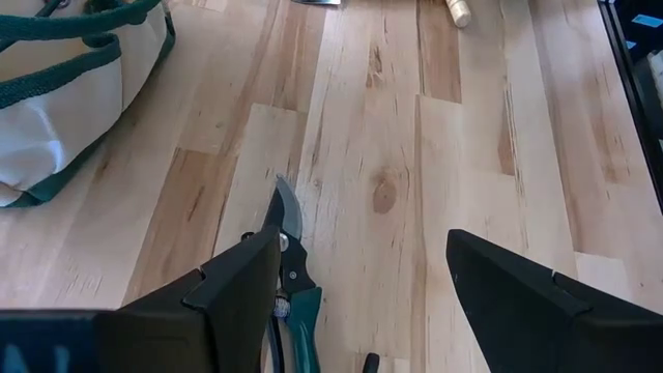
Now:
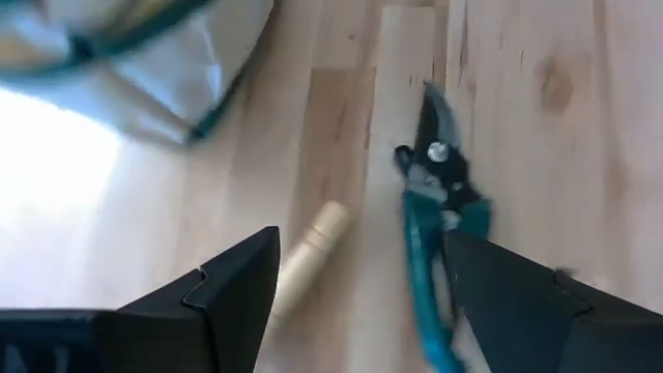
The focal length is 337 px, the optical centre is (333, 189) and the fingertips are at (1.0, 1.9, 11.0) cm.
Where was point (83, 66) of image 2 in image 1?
out of view
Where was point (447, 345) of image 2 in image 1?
out of view
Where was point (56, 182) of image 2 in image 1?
out of view
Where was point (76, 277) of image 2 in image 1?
out of view
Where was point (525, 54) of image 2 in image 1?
[364, 161]
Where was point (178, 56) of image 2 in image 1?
[7, 132]
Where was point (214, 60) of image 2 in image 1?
[55, 137]
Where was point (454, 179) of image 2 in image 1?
[290, 269]
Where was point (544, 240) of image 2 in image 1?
[361, 330]
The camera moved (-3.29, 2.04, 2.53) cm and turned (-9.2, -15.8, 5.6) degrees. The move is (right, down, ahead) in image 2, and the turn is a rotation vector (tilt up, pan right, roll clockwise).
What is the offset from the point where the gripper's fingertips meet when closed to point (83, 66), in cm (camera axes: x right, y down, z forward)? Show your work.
Same point in image 1: out of view, so can't triangulate
Depth by eye ≈ 14.4 cm
Right of the camera ≈ -10.9 cm
Down from the camera ≈ -5.3 cm
Offset = (right, down, depth) - fingertips = (-10.9, -5.3, 14.4) - (1.0, 1.9, 11.0) = (-11.9, -7.2, 3.4) cm
Between the fingers? no
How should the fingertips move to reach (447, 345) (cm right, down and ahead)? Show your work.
Same point in image 1: out of view, so can't triangulate
Depth by eye ≈ 16.1 cm
Right of the camera = (x - centre x) · depth / focal length = (447 - 333) · 16.1 / 337 = 5.4 cm
Down from the camera = (y - centre y) · depth / focal length = (345 - 189) · 16.1 / 337 = 7.5 cm
Offset = (right, down, depth) - fingertips = (5.4, 7.5, 16.1) - (1.0, 1.9, 11.0) = (4.4, 5.6, 5.1) cm
Between the fingers? no
